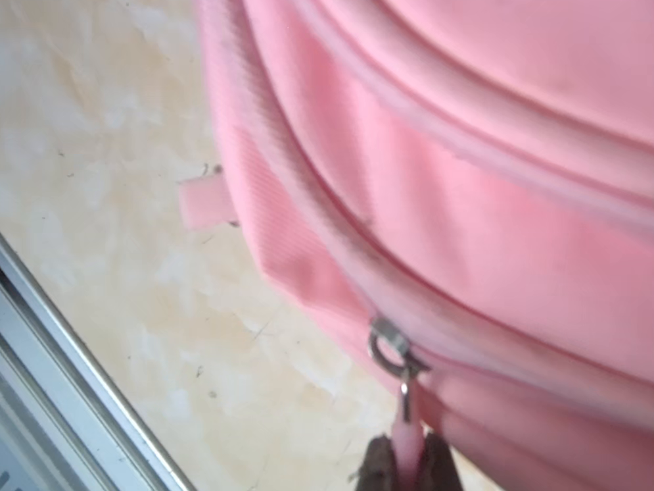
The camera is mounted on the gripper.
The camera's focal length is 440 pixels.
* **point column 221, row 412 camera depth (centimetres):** 19.0
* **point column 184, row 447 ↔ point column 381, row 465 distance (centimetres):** 14.4
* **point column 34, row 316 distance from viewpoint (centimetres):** 22.9
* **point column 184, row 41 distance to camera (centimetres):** 15.3
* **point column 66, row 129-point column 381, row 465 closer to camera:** point column 381, row 465
